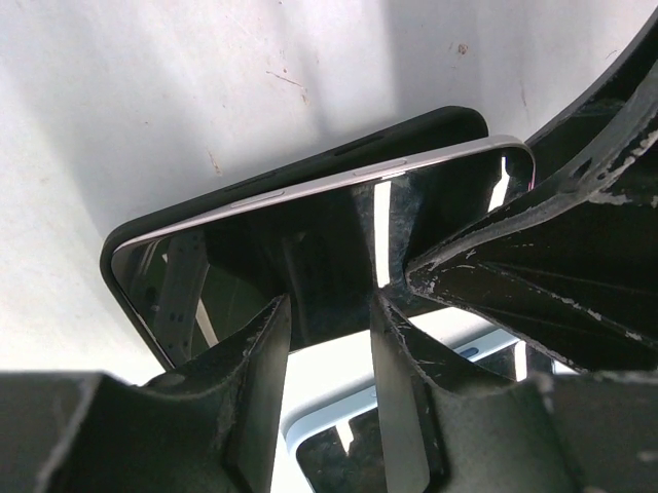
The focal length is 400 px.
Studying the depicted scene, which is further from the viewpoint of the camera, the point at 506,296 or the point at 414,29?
the point at 414,29

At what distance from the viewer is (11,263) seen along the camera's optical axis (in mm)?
138

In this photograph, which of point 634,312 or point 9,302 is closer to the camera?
point 634,312

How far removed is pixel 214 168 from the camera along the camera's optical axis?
14.5 cm

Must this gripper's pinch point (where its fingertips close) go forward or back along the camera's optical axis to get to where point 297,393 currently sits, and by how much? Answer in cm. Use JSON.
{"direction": "forward", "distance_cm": 4.3}

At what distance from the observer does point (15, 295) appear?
14.2 centimetres

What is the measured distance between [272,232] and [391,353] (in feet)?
0.213

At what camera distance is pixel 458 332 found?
205 mm

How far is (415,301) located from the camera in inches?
6.76

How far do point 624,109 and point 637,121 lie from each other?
1.2cm

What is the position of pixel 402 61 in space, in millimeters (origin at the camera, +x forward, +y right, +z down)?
(149, 26, -71)

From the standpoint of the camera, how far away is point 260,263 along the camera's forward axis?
0.475ft

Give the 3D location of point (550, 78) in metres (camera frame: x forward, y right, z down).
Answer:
(0.169, 0.092, -0.073)

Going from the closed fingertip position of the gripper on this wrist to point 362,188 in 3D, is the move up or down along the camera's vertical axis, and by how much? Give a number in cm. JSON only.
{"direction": "up", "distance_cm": 3.9}

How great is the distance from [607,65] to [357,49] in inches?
4.54

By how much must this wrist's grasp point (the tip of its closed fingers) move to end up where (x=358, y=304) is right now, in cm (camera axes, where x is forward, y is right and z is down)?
(1.3, 1.2, 0.4)

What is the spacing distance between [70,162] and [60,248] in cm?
3.1

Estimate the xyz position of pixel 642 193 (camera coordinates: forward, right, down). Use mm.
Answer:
(79, 61, -11)

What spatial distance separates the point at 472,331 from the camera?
0.681 ft

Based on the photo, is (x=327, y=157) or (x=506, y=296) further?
(x=327, y=157)

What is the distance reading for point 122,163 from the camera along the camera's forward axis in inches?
5.36

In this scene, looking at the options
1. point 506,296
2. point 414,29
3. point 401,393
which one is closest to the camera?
point 401,393

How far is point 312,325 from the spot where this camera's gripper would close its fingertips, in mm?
19

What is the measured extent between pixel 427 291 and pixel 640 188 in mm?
80

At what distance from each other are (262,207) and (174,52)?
5.7 centimetres

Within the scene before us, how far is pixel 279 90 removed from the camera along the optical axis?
14.2 cm

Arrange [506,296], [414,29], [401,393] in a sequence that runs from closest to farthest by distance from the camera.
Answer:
1. [401,393]
2. [506,296]
3. [414,29]
